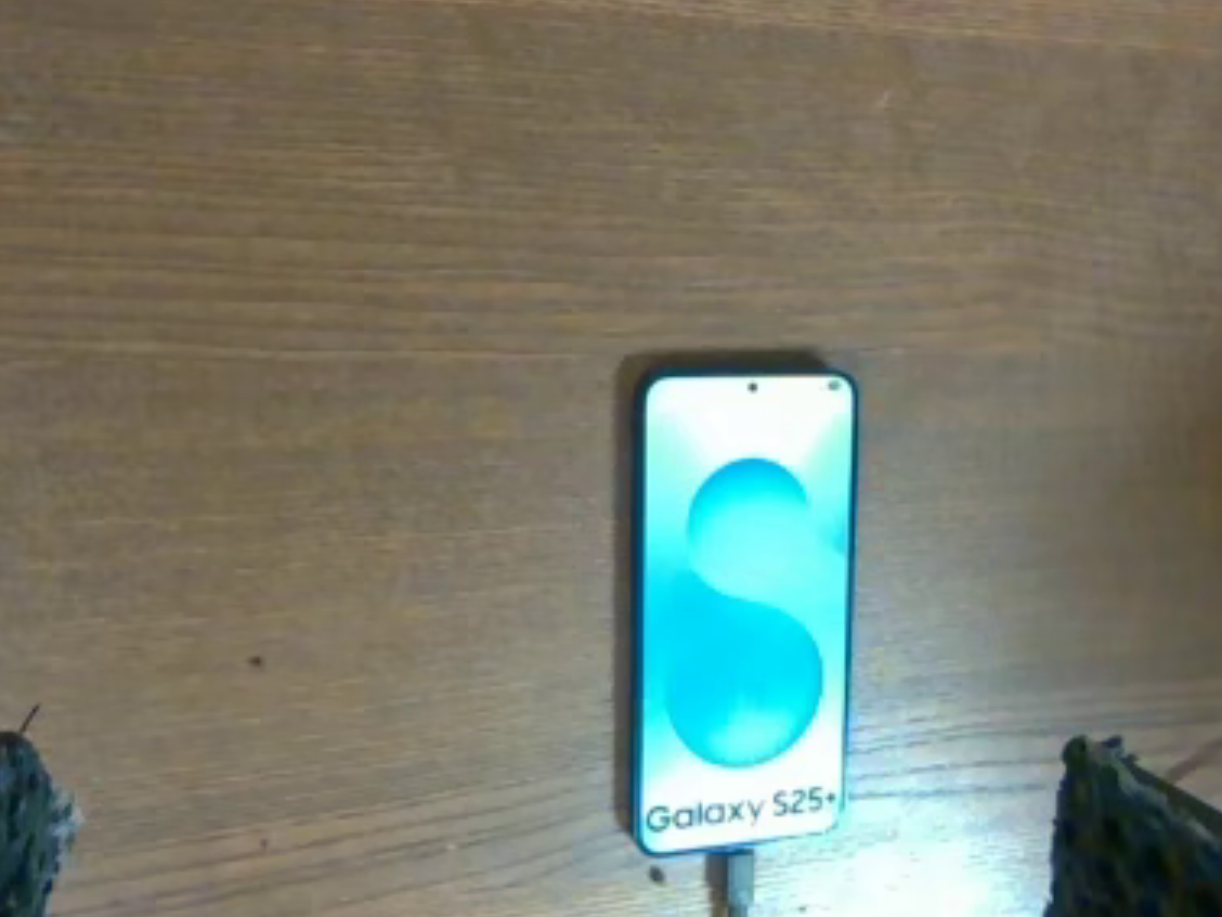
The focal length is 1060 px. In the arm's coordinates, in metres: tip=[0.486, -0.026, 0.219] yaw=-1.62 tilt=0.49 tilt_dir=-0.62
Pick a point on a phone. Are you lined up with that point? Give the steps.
Phone: at (749, 437)
Where the gripper would land: (361, 502)
Error right in the image ≈ 0.120 m
Error up in the image ≈ 0.019 m
Image right, in the arm's axes = (cos(yaw), sin(yaw)) = (cos(-1.62), sin(-1.62)) = (-0.049, -0.999)
Image up, in the arm's axes = (-sin(yaw), cos(yaw)) = (0.999, -0.049)
Move = error right × image right + error up × image up = 0.120 × (-0.049, -0.999) + 0.019 × (0.999, -0.049) = (0.013, -0.121) m
Target = tip + move = (0.486, -0.026) + (0.013, -0.121) = (0.499, -0.147) m
Distance to move = √(0.013² + (-0.121)²) = 0.122 m
Lined up (within 0.02 m)? 0.122 ≥ 0.02, so no
